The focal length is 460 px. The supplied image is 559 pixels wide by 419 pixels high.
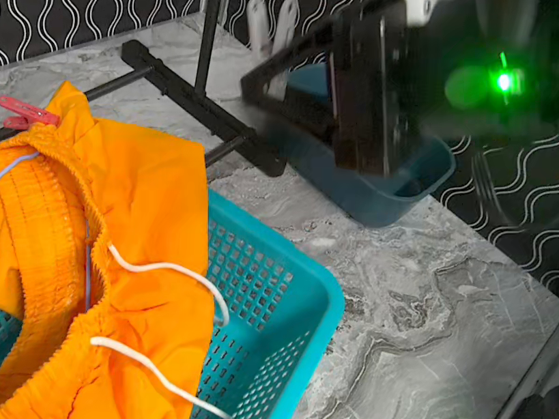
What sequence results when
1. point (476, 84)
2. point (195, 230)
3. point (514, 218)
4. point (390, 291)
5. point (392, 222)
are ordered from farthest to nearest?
point (514, 218) > point (392, 222) > point (390, 291) > point (195, 230) > point (476, 84)

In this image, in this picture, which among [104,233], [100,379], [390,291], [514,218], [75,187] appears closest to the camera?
[100,379]

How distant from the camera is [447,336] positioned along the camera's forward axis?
1.819ft

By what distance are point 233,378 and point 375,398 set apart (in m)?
0.146

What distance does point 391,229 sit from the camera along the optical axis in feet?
2.103

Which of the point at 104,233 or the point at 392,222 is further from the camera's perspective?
the point at 392,222

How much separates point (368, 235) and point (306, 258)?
0.224 m

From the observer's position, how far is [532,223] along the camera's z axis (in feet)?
2.262

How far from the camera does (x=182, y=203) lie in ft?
1.315

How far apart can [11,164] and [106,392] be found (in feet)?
0.596

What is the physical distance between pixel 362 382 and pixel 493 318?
209 millimetres

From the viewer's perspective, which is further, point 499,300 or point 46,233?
point 499,300

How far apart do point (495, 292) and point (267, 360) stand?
0.344 meters

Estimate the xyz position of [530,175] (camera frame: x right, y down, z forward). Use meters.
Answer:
(0.314, -0.036, 0.670)

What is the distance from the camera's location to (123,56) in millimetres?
702

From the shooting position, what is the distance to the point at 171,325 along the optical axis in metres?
0.350

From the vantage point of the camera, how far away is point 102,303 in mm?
288

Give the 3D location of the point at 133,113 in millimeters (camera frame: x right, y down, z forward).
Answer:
(-211, -128, 639)

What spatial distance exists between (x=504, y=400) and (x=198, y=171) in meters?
0.394

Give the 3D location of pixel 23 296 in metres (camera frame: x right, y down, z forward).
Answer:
(-0.208, 0.065, 0.336)

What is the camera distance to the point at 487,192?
0.716m

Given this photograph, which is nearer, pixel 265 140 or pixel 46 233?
pixel 46 233

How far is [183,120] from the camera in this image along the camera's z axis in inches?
26.06
